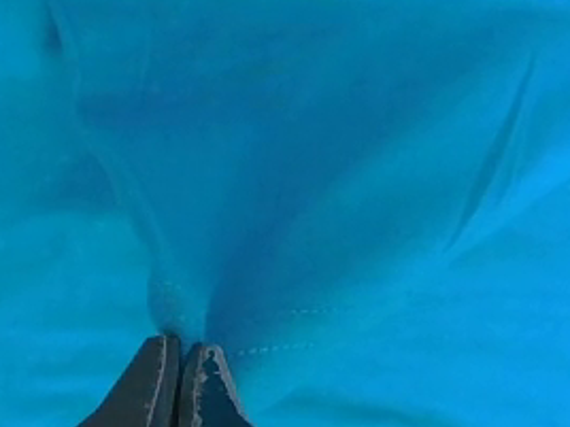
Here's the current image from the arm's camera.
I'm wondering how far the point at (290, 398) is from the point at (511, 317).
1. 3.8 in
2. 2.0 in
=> 1. 3.8 in
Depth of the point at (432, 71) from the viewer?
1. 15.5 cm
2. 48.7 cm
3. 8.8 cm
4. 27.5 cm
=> 4. 27.5 cm
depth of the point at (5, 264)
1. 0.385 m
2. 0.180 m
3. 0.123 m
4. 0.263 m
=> 4. 0.263 m
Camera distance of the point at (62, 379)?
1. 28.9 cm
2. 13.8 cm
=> 1. 28.9 cm
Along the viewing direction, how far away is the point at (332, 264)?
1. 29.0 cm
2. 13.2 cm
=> 1. 29.0 cm
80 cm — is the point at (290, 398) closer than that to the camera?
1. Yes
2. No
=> 1. Yes
